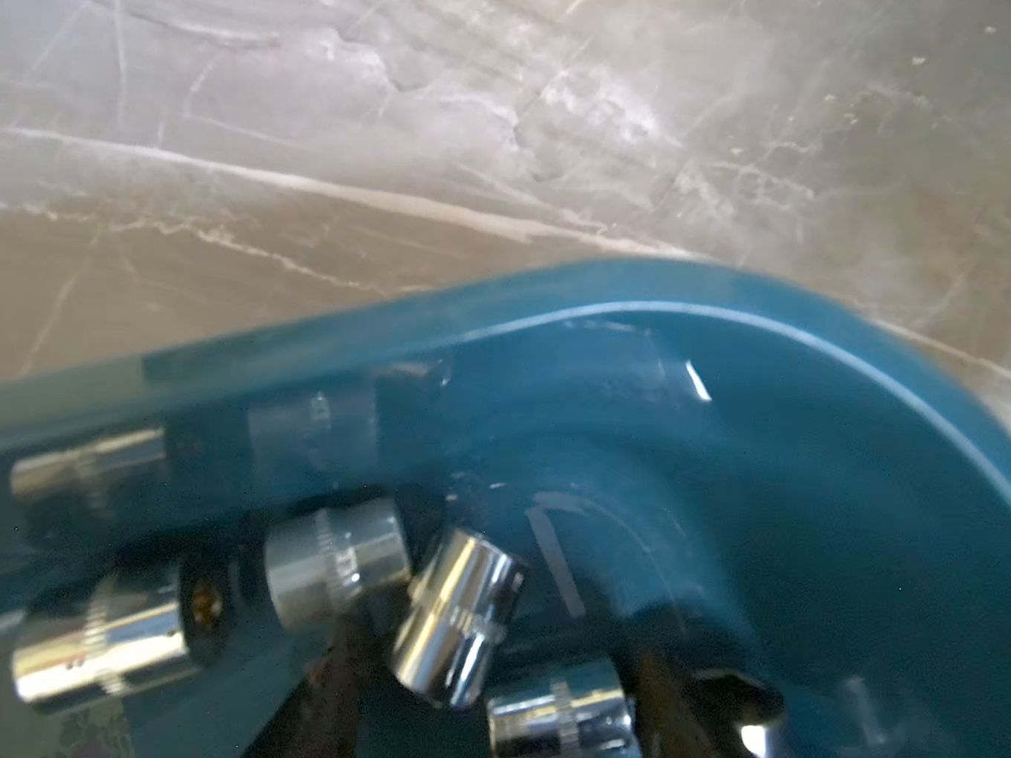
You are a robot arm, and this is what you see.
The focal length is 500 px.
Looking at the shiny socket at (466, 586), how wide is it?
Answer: 1.7 centimetres.
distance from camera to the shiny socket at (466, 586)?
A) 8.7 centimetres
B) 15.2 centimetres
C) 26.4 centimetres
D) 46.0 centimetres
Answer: A)
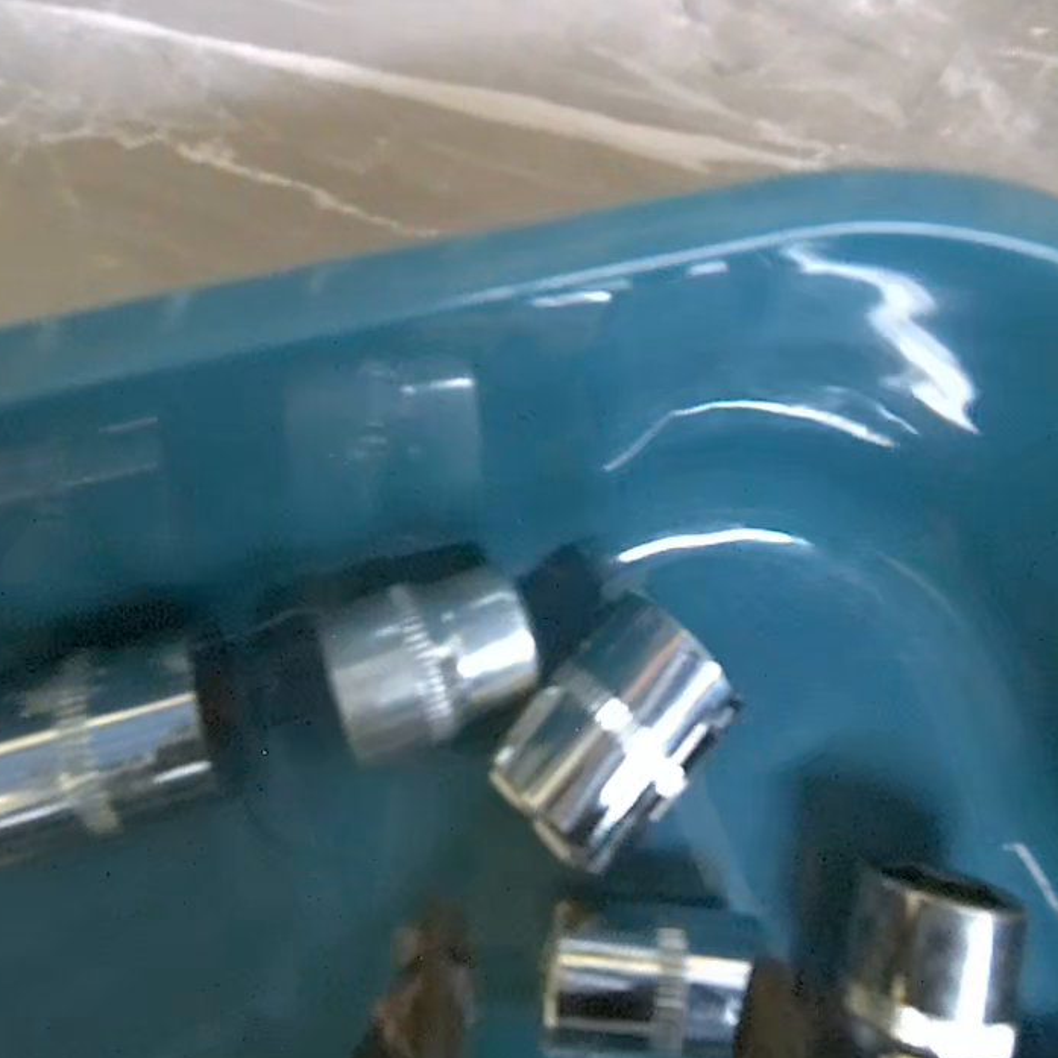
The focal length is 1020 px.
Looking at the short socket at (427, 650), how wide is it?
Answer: 2.3 centimetres.
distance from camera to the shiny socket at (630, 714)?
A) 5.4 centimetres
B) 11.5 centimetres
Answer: B)
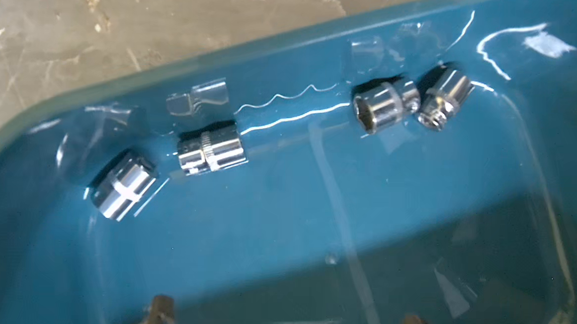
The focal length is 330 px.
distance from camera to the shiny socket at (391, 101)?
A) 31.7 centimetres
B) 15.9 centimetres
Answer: B)
